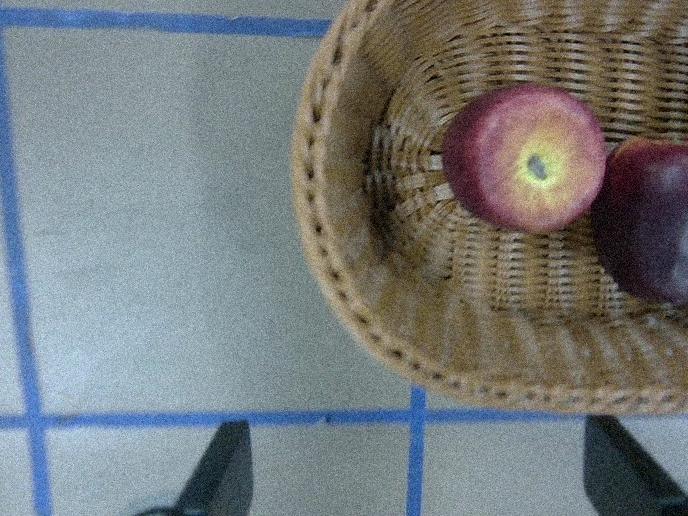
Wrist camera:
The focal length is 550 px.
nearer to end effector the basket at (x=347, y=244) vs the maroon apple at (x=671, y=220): The basket
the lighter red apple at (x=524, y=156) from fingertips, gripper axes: 6 cm right / 8 cm up / 10 cm forward
